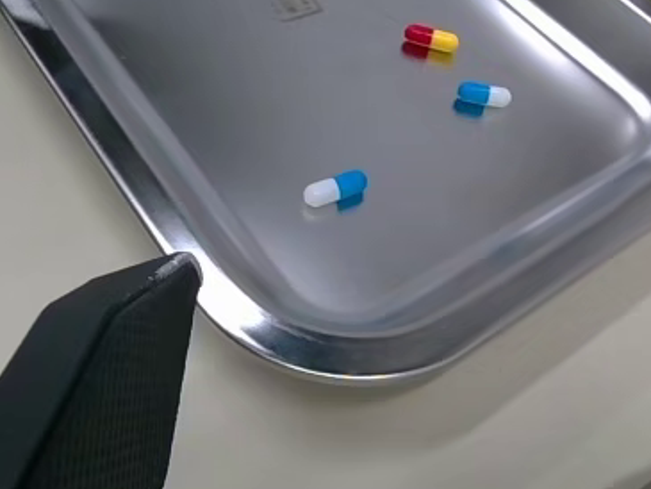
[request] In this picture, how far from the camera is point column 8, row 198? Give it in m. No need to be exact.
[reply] roughly 0.21 meters
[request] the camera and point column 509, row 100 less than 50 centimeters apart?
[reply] yes
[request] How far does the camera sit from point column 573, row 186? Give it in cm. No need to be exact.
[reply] roughly 23 centimeters
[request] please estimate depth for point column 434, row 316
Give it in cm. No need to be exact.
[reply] roughly 17 centimeters
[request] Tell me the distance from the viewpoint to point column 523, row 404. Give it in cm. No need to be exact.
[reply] roughly 18 centimeters
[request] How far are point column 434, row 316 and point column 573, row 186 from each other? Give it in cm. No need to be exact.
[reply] roughly 9 centimeters
